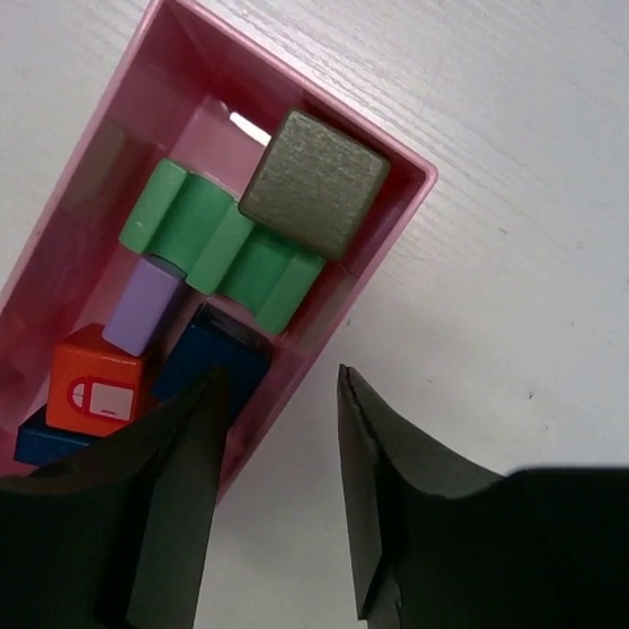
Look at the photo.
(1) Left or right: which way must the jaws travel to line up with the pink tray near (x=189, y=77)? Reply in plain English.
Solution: The pink tray near (x=189, y=77) lies to the gripper's left.
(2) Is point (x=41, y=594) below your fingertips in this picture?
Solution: Yes.
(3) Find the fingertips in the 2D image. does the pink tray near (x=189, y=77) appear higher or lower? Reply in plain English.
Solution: In the 2D image, the pink tray near (x=189, y=77) appears higher than the fingertips.
